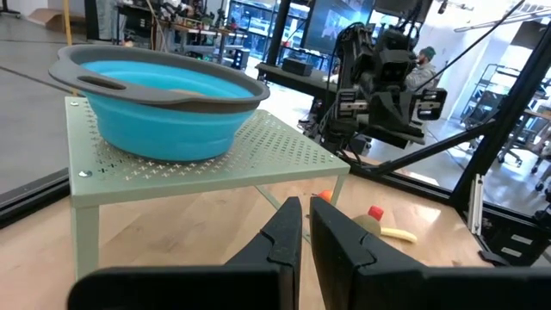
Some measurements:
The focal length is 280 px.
[request] Estimate depth: the spot at pixel (36, 118). Report lengths in feet. Don't use digits.
[reply] eight feet
[request] I want the one farther from the camera, the spot at pixel (504, 184) or the spot at pixel (422, 106).
[reply] the spot at pixel (504, 184)
[request] Is the spot at pixel (494, 16) farther from the camera than the spot at pixel (496, 145)? Reply YES or NO.
[reply] YES
[request] Is the spot at pixel (533, 170) in excess of 6 feet from the lens? Reply YES or NO.
[reply] YES
[request] Between the spot at pixel (494, 16) and the spot at pixel (422, 106), how far is it, in feet? Don't use digits.
[reply] seventeen feet
